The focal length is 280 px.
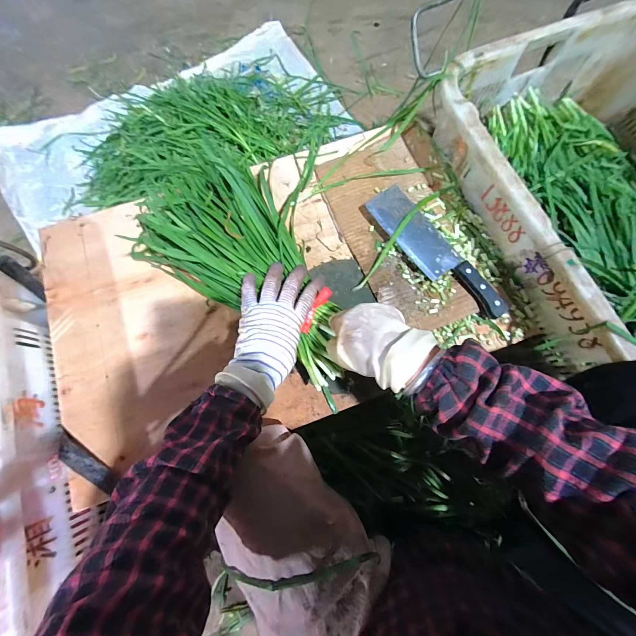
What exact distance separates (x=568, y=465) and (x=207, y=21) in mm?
1397

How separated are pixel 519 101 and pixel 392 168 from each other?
23.9 centimetres

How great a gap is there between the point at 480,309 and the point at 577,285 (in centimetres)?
11.4

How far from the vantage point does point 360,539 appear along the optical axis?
351mm

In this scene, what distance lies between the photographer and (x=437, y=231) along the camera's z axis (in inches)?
18.31

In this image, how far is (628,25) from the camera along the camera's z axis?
1.588 ft

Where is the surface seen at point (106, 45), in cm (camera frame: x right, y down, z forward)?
(-66.1, -85.1, 89.0)

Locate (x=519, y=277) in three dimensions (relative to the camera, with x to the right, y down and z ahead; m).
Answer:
(0.321, -0.064, 0.453)

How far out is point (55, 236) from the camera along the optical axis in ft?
1.574

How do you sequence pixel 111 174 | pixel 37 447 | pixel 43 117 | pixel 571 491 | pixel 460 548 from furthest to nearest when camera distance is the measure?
pixel 43 117
pixel 111 174
pixel 37 447
pixel 460 548
pixel 571 491

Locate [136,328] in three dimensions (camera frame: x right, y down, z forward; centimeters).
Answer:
(-28.5, 1.7, 44.6)

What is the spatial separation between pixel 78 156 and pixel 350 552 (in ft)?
3.709

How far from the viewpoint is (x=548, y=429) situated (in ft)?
0.673

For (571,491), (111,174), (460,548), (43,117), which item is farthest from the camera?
(43,117)

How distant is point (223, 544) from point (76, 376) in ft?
1.058

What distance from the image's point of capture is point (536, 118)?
0.478 metres

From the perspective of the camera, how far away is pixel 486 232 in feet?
1.561

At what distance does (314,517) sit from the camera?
1.081ft

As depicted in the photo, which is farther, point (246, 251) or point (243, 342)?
point (246, 251)

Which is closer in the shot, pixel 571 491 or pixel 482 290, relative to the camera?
pixel 571 491

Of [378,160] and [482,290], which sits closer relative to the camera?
[482,290]

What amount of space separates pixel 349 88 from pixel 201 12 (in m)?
0.559

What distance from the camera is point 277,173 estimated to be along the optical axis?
51.7cm
